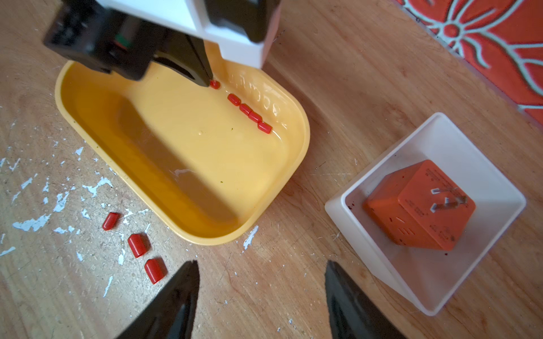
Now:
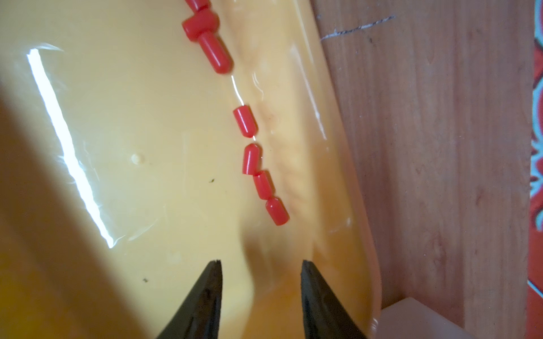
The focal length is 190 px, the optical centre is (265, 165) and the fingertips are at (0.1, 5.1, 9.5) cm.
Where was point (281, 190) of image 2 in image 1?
[265, 119]
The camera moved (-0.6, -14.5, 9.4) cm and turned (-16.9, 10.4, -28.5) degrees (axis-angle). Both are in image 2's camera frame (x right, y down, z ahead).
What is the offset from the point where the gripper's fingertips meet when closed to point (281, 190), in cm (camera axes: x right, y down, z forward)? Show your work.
Match in image 1: (265, 119)
Lens distortion: small
Corrected for the turn = (265, 119) rotated by (16.9, -10.4, 28.5) degrees = (269, 53)
Shift in y = 53 - 190 = -137 px
Pixels from centre = 53 - 165 = -112 px
Depth = (focal length * move down - pixels from centre * move ahead) / shift = (190 * (-14.5) - (-112) * 9.4) / (-137) = (-2755 - (-1052.8)) / (-137) = -1702.2 / (-137) = 12.4 cm
Right of the camera: about 1.0 cm
Down from the camera: about 1.5 cm
Offset = (right, down, depth) - fingertips = (1.0, 1.5, 12.4) - (0.1, 5.1, 9.5) = (0.9, -3.6, 2.9) cm
Between the fingers? no
